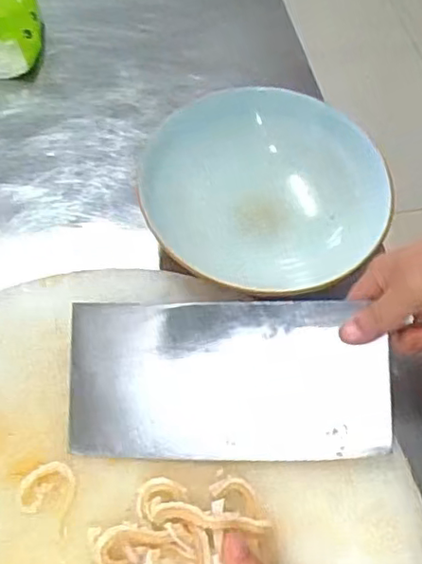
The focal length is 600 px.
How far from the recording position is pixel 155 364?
0.454 metres

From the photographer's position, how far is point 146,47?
2.400 feet

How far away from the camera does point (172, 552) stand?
40.3cm

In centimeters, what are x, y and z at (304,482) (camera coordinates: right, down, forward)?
(7.1, 15.2, 44.8)

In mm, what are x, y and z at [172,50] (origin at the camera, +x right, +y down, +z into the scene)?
(-45, -274, 729)

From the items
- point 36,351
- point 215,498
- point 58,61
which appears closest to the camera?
point 215,498

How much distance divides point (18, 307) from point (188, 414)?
0.171 meters

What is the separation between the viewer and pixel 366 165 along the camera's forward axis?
570mm

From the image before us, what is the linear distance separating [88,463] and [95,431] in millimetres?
24

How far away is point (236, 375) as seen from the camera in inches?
17.83

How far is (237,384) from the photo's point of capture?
1.485 ft

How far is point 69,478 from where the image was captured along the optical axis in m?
0.436

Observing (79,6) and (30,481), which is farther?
(79,6)

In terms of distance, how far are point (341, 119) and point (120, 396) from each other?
322mm

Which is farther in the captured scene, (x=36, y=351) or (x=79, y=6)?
(x=79, y=6)

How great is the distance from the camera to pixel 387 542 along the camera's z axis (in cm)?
43.0

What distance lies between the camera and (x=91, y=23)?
76.5cm

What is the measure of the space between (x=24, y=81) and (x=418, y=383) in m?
0.537

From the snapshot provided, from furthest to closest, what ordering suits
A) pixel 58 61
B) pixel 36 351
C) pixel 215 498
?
pixel 58 61
pixel 36 351
pixel 215 498

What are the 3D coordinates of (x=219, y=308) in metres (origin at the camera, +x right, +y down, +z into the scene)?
(0.006, 0.020, 0.454)

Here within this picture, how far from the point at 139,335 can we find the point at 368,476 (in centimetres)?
20.4

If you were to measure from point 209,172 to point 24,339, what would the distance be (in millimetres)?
221
